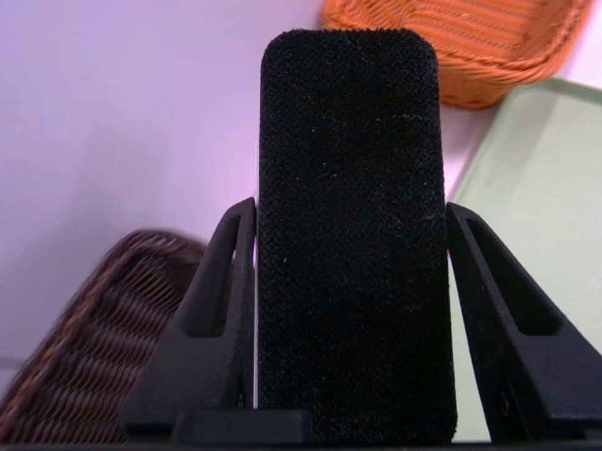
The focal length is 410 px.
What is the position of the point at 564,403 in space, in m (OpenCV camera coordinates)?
(0.047, 0.032, 0.068)

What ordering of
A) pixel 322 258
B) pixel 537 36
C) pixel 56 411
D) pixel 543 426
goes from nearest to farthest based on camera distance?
pixel 543 426, pixel 322 258, pixel 56 411, pixel 537 36

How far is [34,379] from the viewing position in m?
0.241

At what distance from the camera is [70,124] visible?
34.2cm

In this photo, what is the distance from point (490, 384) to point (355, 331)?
0.035 meters

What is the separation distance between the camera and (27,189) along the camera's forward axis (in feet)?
1.072

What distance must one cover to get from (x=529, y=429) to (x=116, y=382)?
290mm

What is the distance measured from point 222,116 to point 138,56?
9.0 cm

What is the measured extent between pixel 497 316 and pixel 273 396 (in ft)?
0.198

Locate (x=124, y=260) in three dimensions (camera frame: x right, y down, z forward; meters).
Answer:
(-0.111, 0.022, 0.259)

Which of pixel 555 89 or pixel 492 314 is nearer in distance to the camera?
pixel 492 314

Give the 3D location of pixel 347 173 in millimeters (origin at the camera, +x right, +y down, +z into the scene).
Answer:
(13, -15, 116)

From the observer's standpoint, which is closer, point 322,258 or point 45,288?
point 322,258

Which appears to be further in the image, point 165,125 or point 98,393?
point 165,125

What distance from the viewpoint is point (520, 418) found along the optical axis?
7.7 cm

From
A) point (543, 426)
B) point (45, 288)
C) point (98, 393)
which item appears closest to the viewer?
point (543, 426)

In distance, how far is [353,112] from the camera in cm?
11.8

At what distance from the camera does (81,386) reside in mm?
270

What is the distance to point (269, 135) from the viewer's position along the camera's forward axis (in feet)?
0.389

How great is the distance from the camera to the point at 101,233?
330 mm

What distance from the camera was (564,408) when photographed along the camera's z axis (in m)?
0.067

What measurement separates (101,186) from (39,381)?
6.15 inches

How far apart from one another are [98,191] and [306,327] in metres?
0.285
